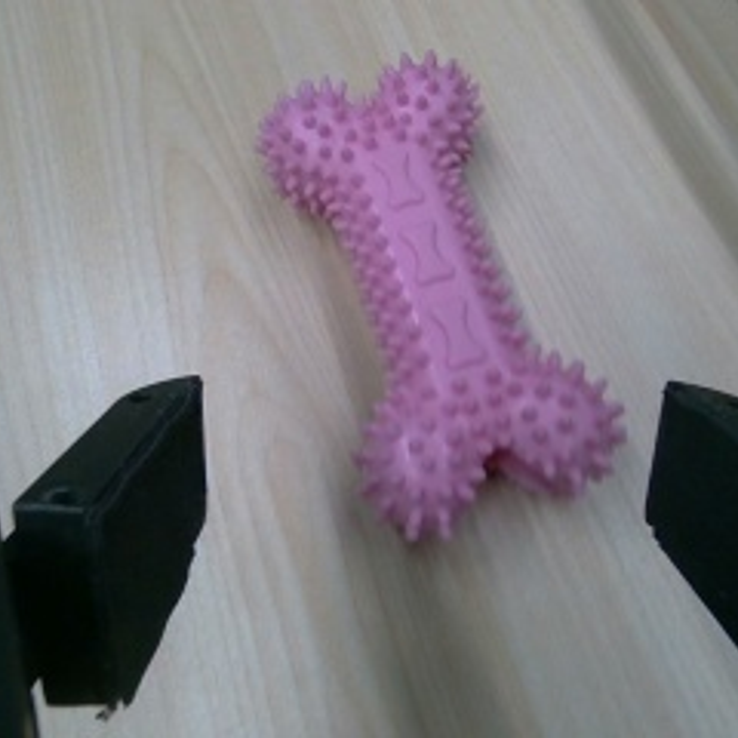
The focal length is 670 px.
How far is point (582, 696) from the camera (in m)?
0.146
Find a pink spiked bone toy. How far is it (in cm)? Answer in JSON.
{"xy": [487, 407], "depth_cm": 14.0}
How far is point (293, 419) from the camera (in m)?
0.170
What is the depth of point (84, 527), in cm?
6.5
